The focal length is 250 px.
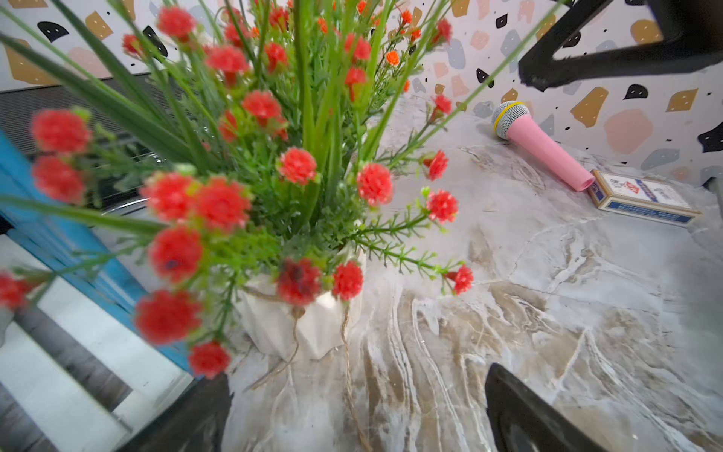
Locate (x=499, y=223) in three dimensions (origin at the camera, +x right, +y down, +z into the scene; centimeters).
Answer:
(15.4, -1.1, 27.5)

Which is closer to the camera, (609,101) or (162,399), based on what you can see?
(162,399)

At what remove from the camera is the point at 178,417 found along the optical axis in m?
0.066

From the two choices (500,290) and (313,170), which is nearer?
(313,170)

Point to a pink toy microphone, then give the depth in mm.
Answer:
[540, 149], 359 mm

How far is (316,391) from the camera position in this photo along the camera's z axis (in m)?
0.156

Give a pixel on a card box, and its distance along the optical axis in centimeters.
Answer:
(642, 199), 28.9 centimeters

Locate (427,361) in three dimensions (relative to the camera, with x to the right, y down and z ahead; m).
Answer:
(0.048, 0.081, 0.172)

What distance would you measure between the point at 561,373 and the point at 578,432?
14.2 cm

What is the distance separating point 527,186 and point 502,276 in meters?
0.168

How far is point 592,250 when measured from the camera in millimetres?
253

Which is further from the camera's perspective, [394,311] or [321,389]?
[394,311]

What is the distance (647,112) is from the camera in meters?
0.383

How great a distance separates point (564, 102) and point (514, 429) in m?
0.549

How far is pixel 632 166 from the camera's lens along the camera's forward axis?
415 millimetres

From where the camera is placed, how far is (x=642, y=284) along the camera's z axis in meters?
0.228

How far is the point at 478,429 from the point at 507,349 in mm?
57

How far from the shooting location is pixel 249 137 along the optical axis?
0.078 metres

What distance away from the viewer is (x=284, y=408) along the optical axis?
0.149m
